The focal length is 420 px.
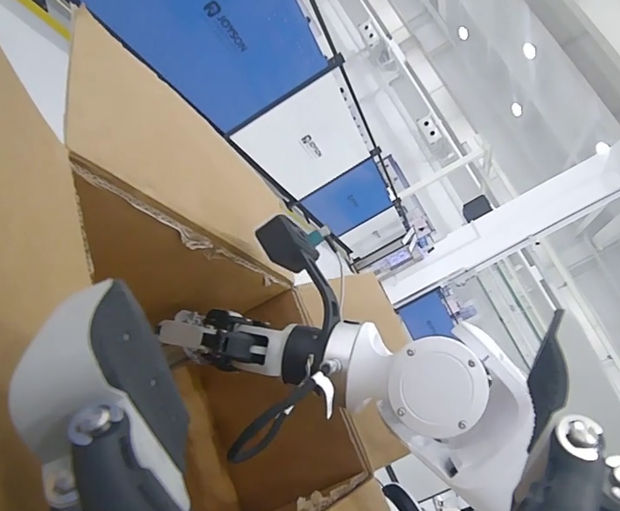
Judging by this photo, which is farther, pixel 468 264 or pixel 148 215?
pixel 468 264

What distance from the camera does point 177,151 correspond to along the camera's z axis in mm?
358

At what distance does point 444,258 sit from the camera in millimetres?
5625

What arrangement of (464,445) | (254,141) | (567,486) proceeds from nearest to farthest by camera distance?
(567,486)
(464,445)
(254,141)

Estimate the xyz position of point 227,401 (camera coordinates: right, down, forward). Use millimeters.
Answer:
(-97, 172, 487)

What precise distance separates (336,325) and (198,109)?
9.672 ft

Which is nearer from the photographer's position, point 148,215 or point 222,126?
point 148,215

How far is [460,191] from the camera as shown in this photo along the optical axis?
263.10 inches

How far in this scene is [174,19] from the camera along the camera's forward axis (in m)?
2.38

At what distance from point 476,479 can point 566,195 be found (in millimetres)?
5505

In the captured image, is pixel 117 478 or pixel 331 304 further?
pixel 331 304

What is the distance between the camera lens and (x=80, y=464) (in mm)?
75

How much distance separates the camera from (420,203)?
6792mm

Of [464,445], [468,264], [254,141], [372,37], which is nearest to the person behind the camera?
[464,445]

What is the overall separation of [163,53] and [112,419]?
285.9 centimetres

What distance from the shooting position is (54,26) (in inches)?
80.03

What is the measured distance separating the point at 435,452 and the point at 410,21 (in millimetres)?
8342

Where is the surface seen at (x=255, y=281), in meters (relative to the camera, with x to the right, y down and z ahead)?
(-0.058, 0.029, 0.459)

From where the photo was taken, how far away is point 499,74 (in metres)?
6.45

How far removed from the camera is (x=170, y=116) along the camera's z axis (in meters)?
0.36

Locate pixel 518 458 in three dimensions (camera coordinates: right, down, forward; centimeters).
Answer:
(15.6, 15.2, 28.8)

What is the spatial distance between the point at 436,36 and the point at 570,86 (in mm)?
2819

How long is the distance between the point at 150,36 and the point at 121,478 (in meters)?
2.79
